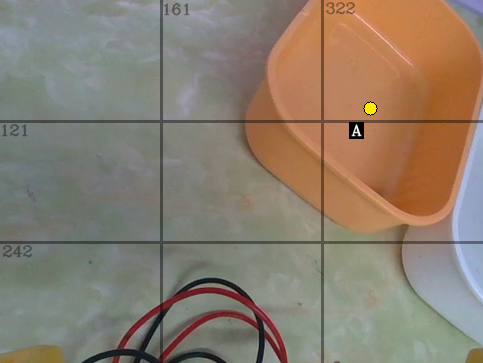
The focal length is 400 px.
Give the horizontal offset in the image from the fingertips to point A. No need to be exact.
Close to 96 mm right.
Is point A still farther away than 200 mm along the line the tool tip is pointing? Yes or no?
yes
